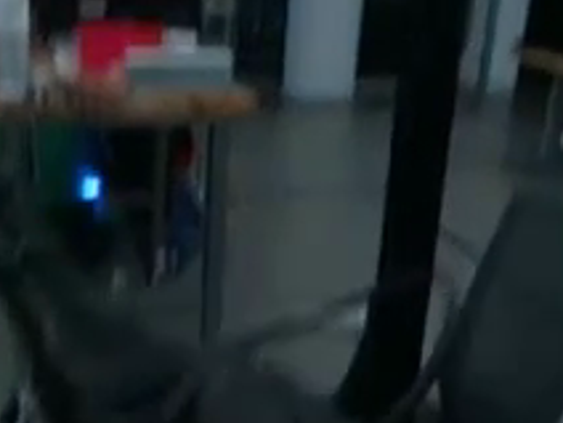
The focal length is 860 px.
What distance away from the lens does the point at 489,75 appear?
6.155 metres

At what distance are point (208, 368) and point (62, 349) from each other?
92 millimetres

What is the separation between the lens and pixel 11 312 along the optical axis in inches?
19.06

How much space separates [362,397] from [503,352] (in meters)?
0.935

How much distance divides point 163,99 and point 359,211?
2.674m

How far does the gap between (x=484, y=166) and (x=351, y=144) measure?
0.933 m

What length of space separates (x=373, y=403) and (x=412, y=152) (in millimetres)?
214

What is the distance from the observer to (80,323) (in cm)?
46.7

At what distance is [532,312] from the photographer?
1.530 meters

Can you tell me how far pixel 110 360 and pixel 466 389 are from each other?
133.3 centimetres

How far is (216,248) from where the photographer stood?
2503 millimetres

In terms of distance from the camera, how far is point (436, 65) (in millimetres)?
636

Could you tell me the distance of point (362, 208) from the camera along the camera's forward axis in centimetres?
498.6

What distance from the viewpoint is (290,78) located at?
6.194 meters

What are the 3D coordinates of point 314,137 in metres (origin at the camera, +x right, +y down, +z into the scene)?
(0.220, -0.505, 6.136)

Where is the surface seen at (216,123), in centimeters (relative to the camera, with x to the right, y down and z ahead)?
(-19.0, -24.4, 248.6)

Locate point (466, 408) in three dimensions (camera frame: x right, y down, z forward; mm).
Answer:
(353, 380, 1648)

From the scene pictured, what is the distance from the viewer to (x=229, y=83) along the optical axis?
8.266 feet
